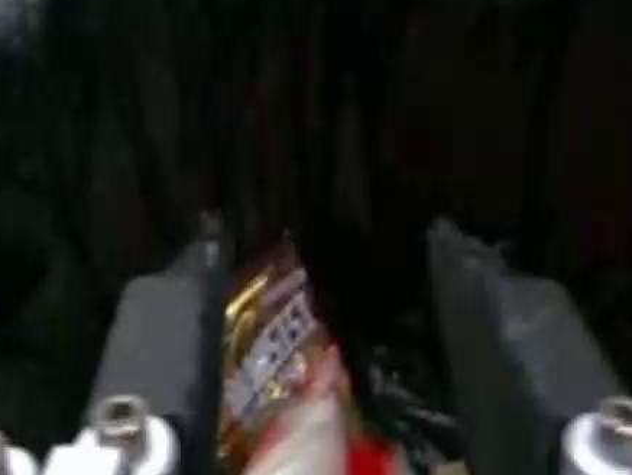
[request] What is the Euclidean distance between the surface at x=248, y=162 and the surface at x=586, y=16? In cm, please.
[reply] 11.1 centimetres
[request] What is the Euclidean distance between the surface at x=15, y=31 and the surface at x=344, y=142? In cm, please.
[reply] 10.9 centimetres
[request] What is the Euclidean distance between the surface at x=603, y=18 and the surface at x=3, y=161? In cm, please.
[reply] 16.9 centimetres
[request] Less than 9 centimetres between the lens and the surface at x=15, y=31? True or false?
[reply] False
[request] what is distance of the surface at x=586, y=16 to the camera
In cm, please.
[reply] 18.6 centimetres
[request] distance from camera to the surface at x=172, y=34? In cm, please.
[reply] 21.6 centimetres
